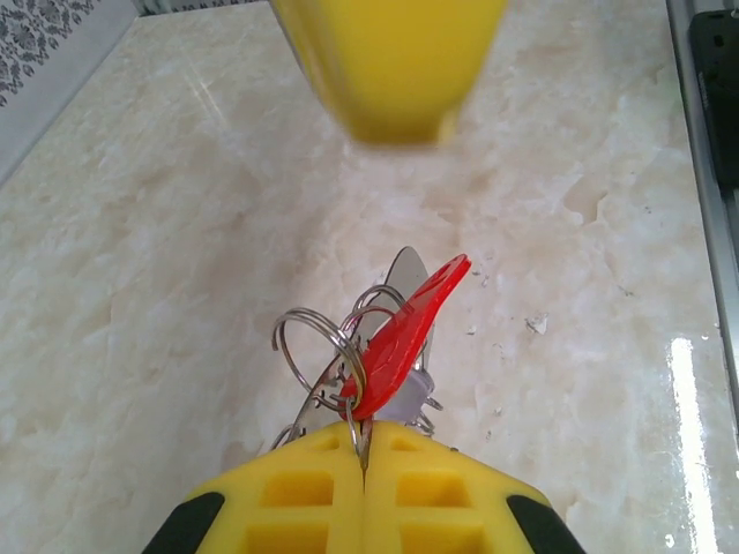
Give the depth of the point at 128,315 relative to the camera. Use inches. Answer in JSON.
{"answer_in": 15.0}
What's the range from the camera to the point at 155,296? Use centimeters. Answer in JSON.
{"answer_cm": 38.4}
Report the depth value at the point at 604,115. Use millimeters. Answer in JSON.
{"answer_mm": 373}
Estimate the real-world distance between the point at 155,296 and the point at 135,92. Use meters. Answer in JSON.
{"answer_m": 0.339}
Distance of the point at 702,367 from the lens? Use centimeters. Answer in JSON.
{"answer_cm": 25.7}
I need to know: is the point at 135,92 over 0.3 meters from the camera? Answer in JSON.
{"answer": true}
